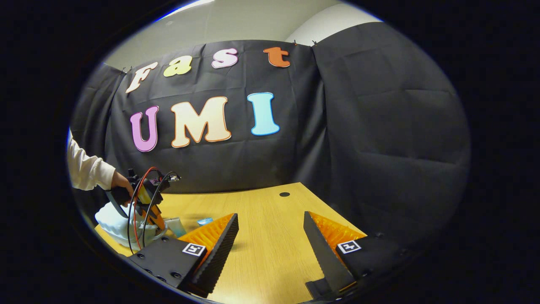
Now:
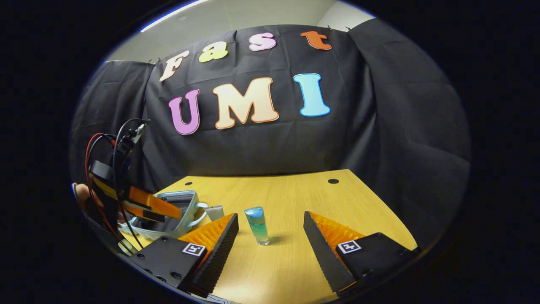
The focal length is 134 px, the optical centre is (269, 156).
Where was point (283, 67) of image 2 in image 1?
[239, 86]
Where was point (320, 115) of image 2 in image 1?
[270, 133]
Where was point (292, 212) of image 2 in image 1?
[246, 224]
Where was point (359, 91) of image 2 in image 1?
[310, 108]
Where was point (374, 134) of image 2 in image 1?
[324, 147]
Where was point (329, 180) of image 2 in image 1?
[280, 194]
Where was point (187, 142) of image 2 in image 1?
[146, 159]
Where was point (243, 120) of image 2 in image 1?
[197, 140]
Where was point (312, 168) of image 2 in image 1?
[264, 184]
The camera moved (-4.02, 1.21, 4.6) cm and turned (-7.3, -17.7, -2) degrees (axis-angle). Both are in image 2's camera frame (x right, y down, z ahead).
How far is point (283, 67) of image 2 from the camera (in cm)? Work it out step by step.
Match in image 1: (239, 86)
Lens distortion: too large to triangulate
Depth ≈ 63.7 cm
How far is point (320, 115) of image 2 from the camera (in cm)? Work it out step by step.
Match in image 1: (270, 133)
Lens distortion: too large to triangulate
Depth ≈ 68.0 cm
